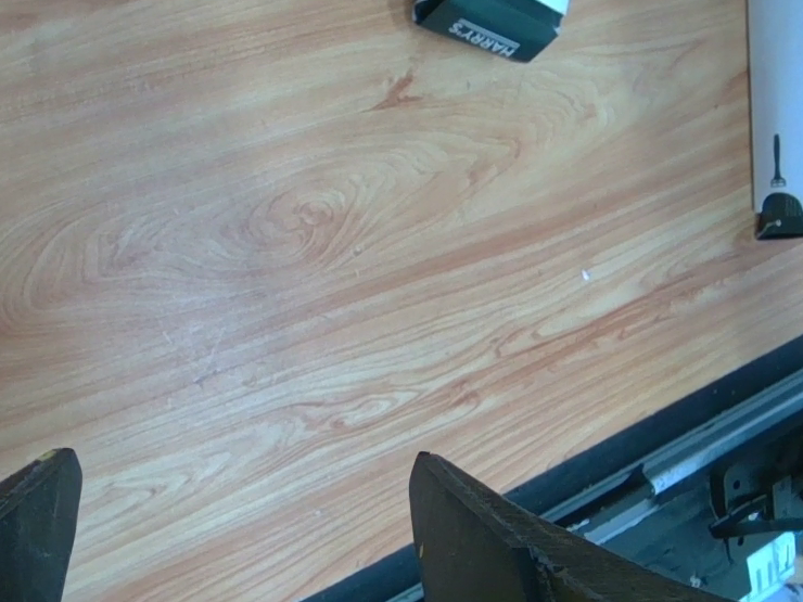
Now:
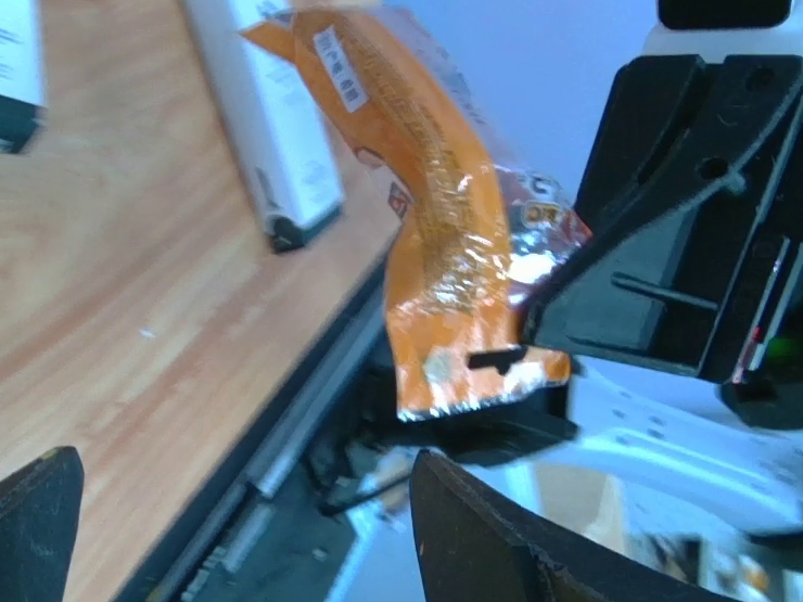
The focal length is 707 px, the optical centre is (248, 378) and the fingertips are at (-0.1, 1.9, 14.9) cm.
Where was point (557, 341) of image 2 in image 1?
out of view
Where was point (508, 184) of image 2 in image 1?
out of view
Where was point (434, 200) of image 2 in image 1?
out of view
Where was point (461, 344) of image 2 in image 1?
out of view
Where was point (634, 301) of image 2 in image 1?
out of view
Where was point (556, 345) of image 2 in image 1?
out of view
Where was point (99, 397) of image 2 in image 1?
[520, 321]
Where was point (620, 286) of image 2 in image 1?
out of view
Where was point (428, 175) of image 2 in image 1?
out of view
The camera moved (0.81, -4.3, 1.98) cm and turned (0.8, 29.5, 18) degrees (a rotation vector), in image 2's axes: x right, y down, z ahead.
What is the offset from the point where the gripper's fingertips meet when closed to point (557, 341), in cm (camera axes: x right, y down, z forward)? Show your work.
Same point in image 1: out of view, so can't triangulate
Estimated depth ≈ 19.9 cm
Right of the camera = (x - centre x) × depth / focal length = (557 - 248) × 19.9 / 707 = 8.7 cm
Down from the camera = (y - centre y) × depth / focal length = (341 - 378) × 19.9 / 707 = -1.0 cm
From the fingertips = (right, down, depth) - fingertips = (8.7, -1.0, 19.9) - (-0.1, 1.9, 14.9) = (8.8, -2.9, 5.0) cm
Between the fingers? no
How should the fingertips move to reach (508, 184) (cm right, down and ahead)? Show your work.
Same point in image 1: out of view, so can't triangulate
Estimated depth ≈ 20.2 cm
Right of the camera = (x - centre x) × depth / focal length = (508 - 248) × 20.2 / 707 = 7.4 cm
Down from the camera = (y - centre y) × depth / focal length = (184 - 378) × 20.2 / 707 = -5.5 cm
From the fingertips = (right, down, depth) - fingertips = (7.4, -5.5, 20.2) - (-0.1, 1.9, 14.9) = (7.5, -7.4, 5.3) cm
Between the fingers? no
